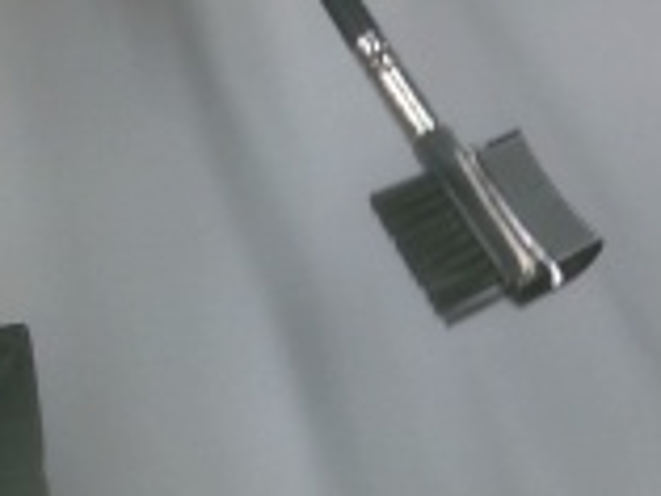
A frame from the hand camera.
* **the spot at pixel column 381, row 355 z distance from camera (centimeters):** 21.1
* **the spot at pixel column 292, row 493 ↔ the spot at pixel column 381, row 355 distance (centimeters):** 3.7
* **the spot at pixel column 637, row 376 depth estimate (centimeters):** 20.3
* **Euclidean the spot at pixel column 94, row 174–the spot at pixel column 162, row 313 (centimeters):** 4.4
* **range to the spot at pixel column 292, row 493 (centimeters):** 19.8
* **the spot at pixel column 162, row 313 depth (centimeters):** 22.0
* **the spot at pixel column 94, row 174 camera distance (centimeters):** 23.9
